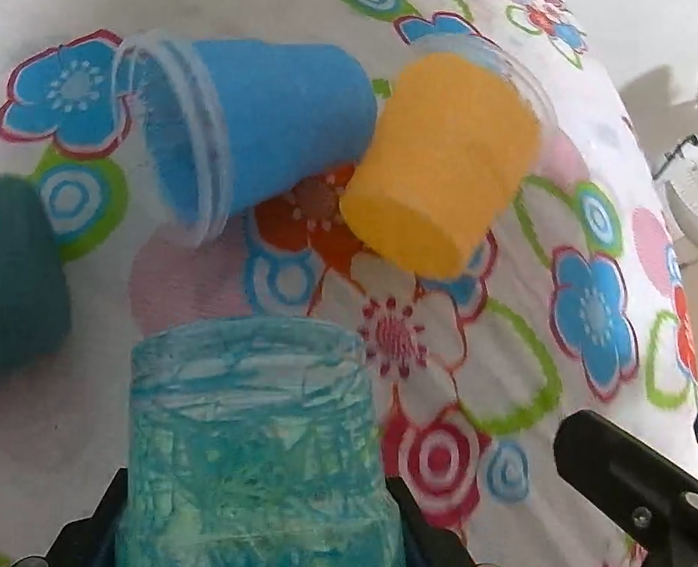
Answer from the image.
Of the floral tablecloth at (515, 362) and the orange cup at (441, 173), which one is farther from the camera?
floral tablecloth
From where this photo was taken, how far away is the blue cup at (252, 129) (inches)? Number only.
5.1
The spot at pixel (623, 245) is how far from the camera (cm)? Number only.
26.4
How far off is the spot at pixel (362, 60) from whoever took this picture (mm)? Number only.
236
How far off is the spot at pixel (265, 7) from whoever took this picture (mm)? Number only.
231
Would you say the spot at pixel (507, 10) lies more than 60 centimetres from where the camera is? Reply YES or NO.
NO
